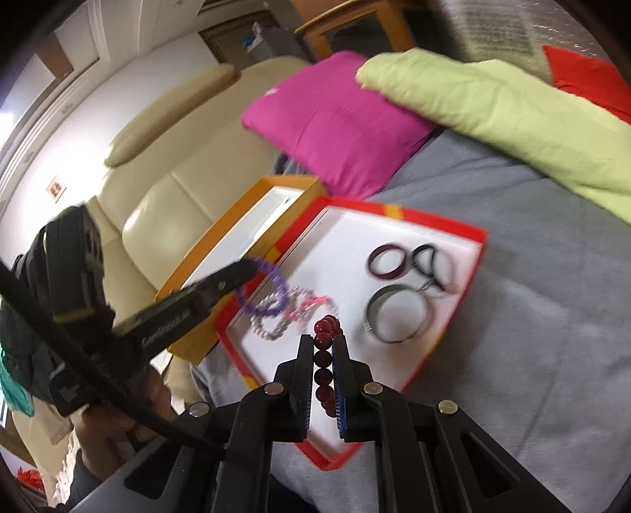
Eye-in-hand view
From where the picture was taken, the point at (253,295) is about 37 cm away.
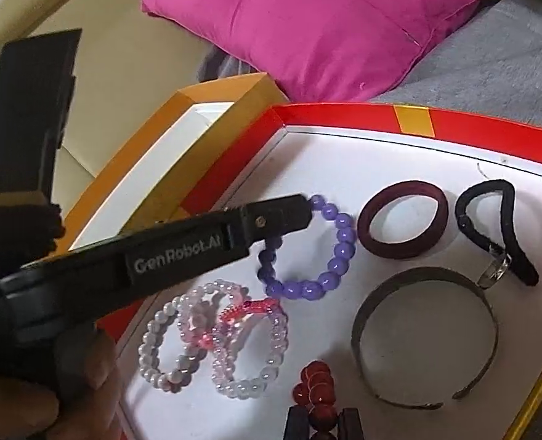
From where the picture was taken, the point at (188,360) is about 22 cm away.
